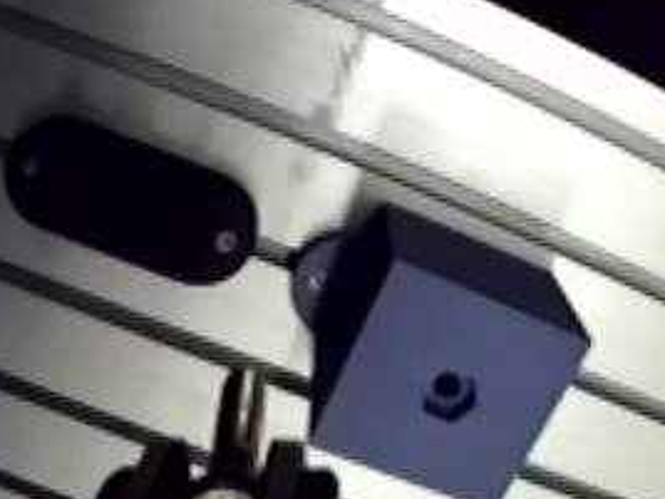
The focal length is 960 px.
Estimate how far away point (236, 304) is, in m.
0.38
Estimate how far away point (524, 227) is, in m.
0.38
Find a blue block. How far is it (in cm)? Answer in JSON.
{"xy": [450, 336], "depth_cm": 31.8}
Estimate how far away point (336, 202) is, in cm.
36.5
